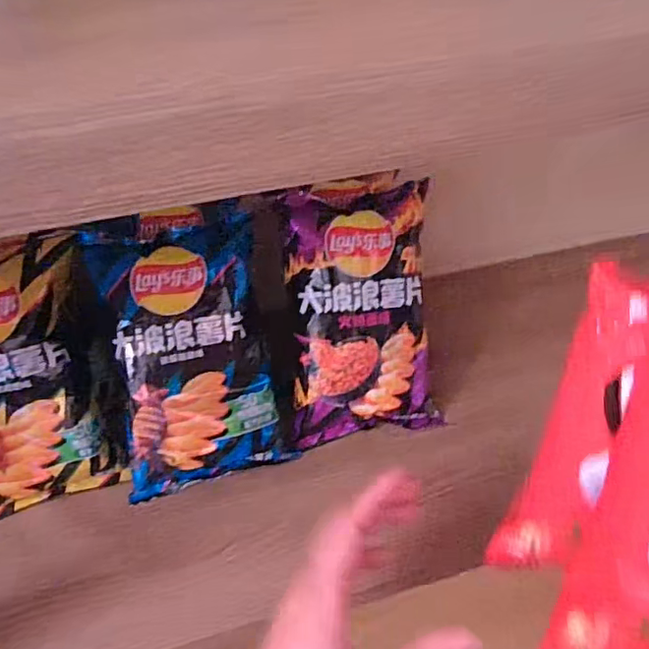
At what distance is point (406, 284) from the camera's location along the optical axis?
0.437 metres

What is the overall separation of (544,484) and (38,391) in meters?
0.341

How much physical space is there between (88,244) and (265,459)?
0.694ft

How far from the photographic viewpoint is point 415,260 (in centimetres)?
43.9

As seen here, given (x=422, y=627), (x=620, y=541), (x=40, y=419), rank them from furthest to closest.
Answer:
(x=422, y=627), (x=40, y=419), (x=620, y=541)

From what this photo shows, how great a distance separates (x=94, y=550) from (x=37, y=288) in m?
0.208

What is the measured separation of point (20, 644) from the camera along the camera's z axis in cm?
37.9

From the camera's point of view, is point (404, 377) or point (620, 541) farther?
point (404, 377)

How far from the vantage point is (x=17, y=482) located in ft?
1.334

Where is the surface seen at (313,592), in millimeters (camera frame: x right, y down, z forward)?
(-6, 131, 269)

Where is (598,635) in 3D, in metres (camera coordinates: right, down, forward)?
(0.126, 0.143, 0.253)

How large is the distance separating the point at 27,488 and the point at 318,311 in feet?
0.832

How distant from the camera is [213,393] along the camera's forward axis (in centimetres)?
41.8

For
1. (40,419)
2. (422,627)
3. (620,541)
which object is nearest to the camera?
(620,541)

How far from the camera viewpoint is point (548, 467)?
1.012 ft

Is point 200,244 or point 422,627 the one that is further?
point 422,627

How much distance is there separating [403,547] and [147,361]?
0.218 meters

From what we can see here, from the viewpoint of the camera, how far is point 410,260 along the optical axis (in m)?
0.437

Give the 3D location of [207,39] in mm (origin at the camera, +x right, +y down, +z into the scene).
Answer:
(-104, -254, 492)

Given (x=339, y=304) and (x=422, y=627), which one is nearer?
(x=339, y=304)

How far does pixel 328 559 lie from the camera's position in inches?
10.76

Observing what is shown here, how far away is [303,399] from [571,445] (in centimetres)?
21.2

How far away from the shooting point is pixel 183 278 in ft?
1.308
